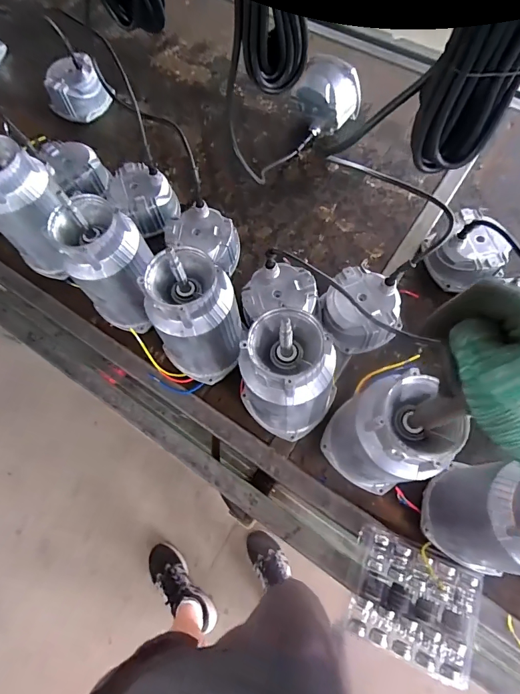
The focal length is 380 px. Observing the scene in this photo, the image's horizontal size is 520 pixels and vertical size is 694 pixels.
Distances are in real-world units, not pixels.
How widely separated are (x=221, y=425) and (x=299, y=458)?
13.4 cm

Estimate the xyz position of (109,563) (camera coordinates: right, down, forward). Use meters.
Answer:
(-0.522, 0.752, 1.319)

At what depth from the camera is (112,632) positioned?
119.7cm

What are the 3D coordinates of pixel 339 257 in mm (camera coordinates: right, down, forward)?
(152, -173, 730)

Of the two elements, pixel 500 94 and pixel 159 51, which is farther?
pixel 159 51

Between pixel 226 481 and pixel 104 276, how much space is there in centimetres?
35.5

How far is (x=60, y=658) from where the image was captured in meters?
1.229

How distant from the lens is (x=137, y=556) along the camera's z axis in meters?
1.282

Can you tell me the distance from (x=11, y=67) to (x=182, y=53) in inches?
17.65

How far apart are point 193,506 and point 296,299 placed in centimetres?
99.3

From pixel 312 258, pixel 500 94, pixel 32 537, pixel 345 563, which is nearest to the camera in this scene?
pixel 500 94

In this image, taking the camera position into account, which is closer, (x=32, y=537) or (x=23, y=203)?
(x=23, y=203)

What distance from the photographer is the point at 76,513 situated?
144.6 cm

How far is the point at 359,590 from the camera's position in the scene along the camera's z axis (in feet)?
1.647

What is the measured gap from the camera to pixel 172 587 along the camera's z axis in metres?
1.154

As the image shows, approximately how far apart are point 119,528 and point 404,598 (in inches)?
45.18

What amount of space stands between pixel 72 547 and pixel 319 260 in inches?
54.46

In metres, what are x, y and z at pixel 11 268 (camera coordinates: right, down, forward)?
(-0.484, -0.153, 0.736)

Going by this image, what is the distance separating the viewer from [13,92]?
997 mm

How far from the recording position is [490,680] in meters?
0.487

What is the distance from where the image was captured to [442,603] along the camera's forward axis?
496mm

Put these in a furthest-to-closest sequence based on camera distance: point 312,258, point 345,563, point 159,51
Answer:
1. point 159,51
2. point 312,258
3. point 345,563
